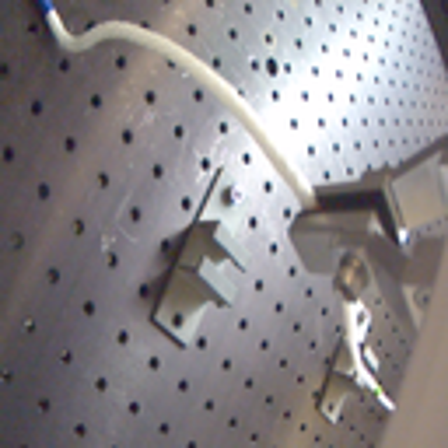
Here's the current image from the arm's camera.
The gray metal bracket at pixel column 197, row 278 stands 2.8 cm high.
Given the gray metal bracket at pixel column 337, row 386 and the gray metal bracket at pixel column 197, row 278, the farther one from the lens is the gray metal bracket at pixel column 337, row 386.
